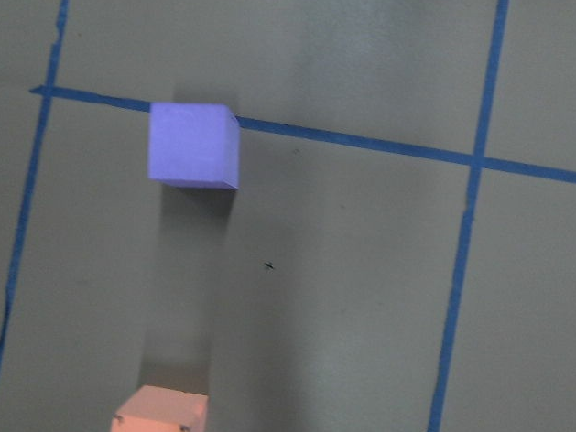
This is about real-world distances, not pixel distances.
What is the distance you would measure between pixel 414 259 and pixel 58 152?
344 mm

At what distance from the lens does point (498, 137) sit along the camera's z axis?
0.376 m

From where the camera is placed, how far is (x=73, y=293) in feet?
1.287

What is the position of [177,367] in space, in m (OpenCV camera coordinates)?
(-0.100, 0.137, 0.385)

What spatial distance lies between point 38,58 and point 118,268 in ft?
0.709

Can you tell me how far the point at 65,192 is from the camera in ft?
1.301

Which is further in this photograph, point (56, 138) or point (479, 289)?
point (56, 138)

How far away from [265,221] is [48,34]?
27.6cm

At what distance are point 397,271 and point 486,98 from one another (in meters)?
0.174

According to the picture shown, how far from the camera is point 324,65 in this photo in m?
0.387

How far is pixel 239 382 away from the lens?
0.381 meters

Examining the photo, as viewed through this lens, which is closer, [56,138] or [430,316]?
[430,316]

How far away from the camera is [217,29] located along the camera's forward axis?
394 millimetres

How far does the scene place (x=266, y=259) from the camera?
38.4 centimetres

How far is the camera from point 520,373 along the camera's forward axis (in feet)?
1.206

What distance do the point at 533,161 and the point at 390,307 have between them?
0.181m

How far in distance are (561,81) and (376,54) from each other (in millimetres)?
165

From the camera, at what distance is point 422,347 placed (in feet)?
1.224

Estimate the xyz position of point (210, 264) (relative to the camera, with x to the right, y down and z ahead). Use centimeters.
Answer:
(-7.1, 4.5, 38.6)

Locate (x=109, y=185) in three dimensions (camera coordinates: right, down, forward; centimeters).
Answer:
(-16.6, -2.9, 39.4)
